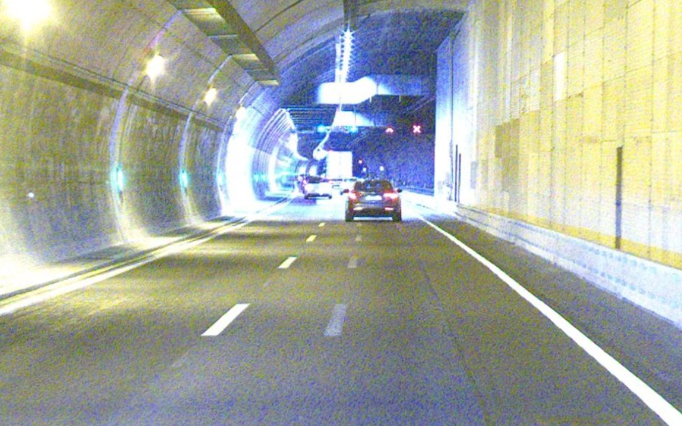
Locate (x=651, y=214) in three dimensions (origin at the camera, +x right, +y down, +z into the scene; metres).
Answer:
(4.71, 0.02, 38.40)

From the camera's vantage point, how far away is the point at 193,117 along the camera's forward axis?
67875 mm

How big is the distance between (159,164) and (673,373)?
41442mm

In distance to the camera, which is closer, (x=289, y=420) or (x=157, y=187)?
(x=289, y=420)

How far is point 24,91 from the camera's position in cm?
3729

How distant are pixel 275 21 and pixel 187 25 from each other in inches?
720

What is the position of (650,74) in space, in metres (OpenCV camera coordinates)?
(4.76, -2.13, 38.97)

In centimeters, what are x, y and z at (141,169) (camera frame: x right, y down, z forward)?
(-430, -94, 5492)

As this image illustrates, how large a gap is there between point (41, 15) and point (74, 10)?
3.11 metres

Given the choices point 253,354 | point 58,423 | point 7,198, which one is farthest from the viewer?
point 7,198

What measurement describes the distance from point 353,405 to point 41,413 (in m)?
2.01

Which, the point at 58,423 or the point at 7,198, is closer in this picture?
the point at 58,423

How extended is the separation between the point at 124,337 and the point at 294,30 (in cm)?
5733

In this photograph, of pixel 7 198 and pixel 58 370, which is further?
pixel 7 198

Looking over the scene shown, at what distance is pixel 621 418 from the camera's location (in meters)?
15.4

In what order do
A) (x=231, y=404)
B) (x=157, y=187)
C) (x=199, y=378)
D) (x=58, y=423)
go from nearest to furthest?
(x=58, y=423)
(x=231, y=404)
(x=199, y=378)
(x=157, y=187)

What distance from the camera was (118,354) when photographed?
2100 cm

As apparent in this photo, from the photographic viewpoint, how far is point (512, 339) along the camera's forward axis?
22664 mm

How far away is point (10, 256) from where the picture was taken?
1379 inches

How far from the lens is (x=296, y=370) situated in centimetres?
1913

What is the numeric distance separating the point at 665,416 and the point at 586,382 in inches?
103

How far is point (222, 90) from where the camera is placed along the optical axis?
246 ft

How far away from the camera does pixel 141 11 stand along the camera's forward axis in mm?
45999
